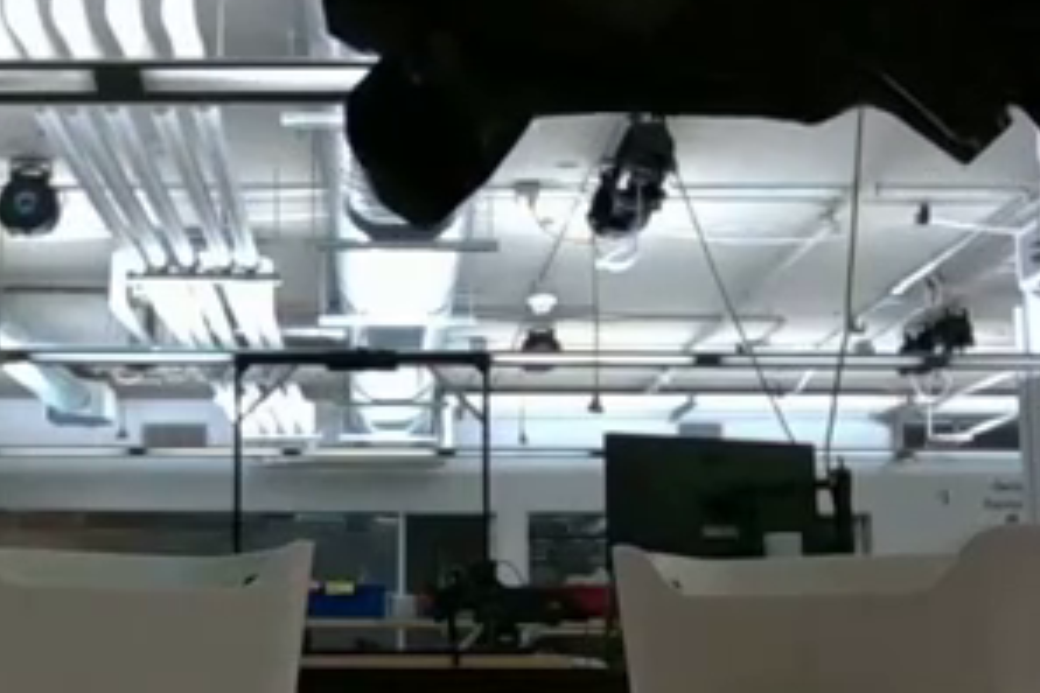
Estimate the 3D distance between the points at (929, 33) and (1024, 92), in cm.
11.5
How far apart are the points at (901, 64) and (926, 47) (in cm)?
0.7
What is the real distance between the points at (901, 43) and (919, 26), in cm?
0.5
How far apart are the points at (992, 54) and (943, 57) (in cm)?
1.2
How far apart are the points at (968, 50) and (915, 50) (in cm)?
1.5
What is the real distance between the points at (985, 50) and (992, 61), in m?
0.005
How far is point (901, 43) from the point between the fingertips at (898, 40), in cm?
0.3
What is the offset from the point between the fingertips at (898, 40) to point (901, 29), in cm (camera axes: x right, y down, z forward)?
-0.1, 0.0, -0.5
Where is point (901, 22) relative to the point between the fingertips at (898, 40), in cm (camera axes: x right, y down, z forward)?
-0.1, -0.2, -0.5
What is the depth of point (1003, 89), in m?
0.341
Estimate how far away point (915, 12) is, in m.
0.247
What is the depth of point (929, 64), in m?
0.255
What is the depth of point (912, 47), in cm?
24.7
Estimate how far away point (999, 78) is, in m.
0.339
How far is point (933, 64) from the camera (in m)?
0.255
